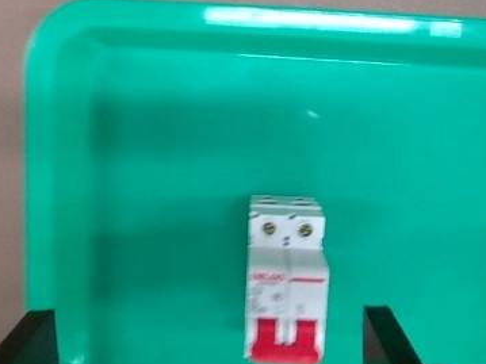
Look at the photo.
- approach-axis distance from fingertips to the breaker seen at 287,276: 0.07 metres
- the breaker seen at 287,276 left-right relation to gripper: right
